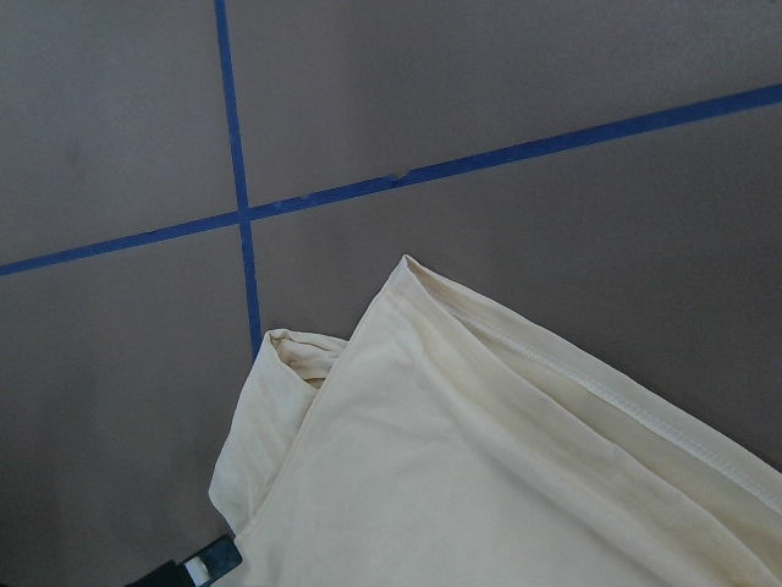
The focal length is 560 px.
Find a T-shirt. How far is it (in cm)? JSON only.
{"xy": [452, 446], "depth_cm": 36.7}
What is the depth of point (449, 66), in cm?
37.4
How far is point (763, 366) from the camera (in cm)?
30.6
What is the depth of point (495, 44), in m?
0.363
